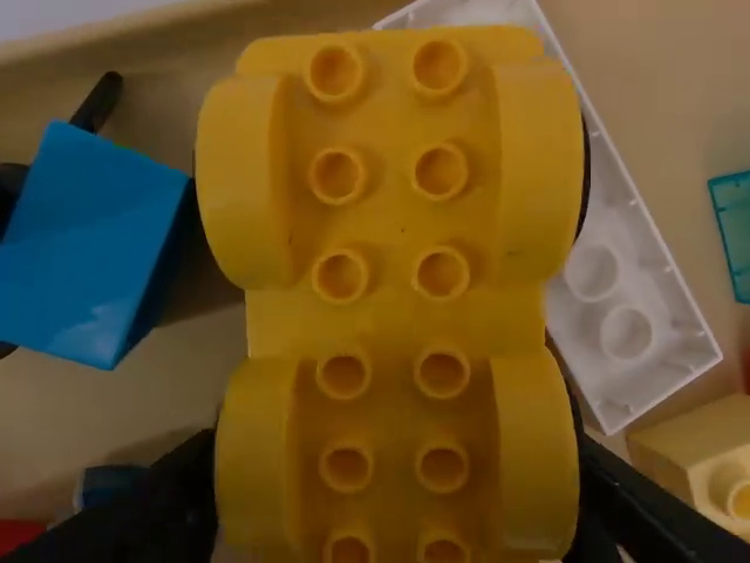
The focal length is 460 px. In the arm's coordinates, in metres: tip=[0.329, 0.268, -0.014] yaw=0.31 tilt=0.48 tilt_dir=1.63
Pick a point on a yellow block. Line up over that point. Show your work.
Yellow block: at (393, 233)
Where the gripper would land: (387, 452)
Gap right in the picture ≈ -0.001 m
Gap up in the picture ≈ 0.042 m
Picture right, in the arm's axes = (cos(yaw), sin(yaw)) = (cos(0.31), sin(0.31)) = (0.952, 0.305)
Picture up, in the arm's axes = (-sin(yaw), cos(yaw)) = (-0.305, 0.952)
Move = gap right × picture right + gap up × picture up = -0.001 × (0.952, 0.305) + 0.042 × (-0.305, 0.952) = (-0.014, 0.040) m
Goal = tip + move = (0.329, 0.268) + (-0.014, 0.040) = (0.315, 0.308) m
Length of the move = √((-0.014)² + 0.040²) = 0.042 m
Lined up to begin with (within 0.02 m)? 0.042 ≥ 0.02, so no
